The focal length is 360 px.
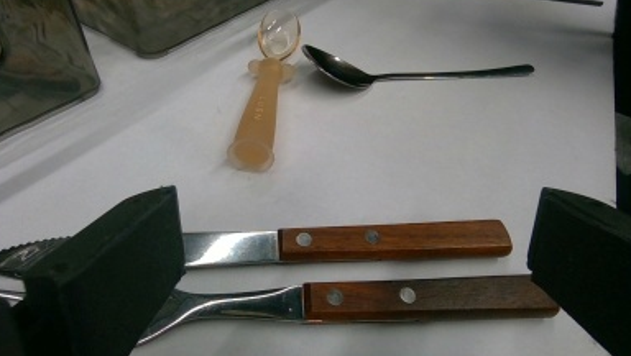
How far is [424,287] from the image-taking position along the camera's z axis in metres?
0.131

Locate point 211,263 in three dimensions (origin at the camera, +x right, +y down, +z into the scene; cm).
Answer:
(-3.9, 3.2, 13.4)

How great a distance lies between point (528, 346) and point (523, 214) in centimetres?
6.7

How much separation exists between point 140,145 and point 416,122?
5.91 inches

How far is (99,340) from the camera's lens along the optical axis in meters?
0.057

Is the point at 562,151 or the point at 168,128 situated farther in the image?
the point at 562,151

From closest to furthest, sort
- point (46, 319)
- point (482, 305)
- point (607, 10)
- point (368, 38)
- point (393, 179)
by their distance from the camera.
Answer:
point (46, 319), point (482, 305), point (393, 179), point (368, 38), point (607, 10)

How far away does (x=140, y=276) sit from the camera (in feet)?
0.222

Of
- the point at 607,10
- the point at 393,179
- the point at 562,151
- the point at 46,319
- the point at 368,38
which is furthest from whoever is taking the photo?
the point at 607,10

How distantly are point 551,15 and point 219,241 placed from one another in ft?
1.291

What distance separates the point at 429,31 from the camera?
0.948 feet

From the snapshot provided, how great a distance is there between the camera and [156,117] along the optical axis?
18.5 cm

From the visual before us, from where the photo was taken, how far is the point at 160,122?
7.20 inches

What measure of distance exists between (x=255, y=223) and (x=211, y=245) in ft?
0.069

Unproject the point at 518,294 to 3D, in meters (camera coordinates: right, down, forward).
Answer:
(0.077, 0.044, 0.133)

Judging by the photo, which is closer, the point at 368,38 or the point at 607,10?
the point at 368,38

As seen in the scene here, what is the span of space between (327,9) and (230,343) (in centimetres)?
26.2

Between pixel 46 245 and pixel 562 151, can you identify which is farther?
pixel 562 151

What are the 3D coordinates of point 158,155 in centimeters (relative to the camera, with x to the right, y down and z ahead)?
(-7.4, -1.1, 16.9)

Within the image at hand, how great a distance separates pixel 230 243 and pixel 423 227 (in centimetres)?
7.8

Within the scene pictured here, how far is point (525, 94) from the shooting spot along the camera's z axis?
0.811 ft

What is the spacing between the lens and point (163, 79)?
20.4 centimetres

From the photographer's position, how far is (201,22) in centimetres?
23.0
